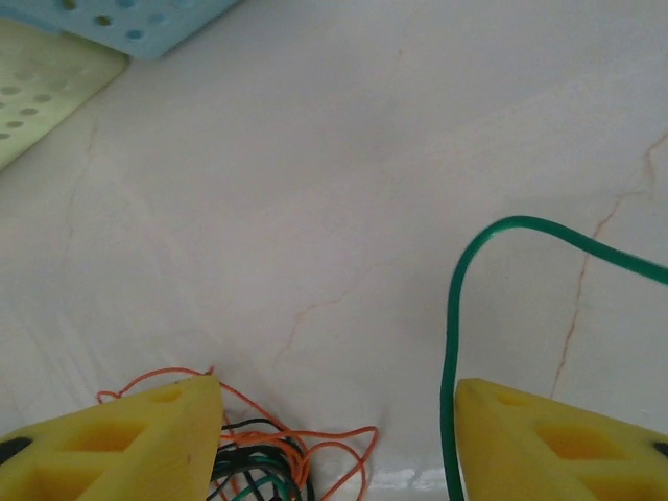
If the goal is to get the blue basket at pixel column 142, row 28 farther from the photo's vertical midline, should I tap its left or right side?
right

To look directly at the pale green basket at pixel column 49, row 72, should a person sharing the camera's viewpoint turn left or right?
left

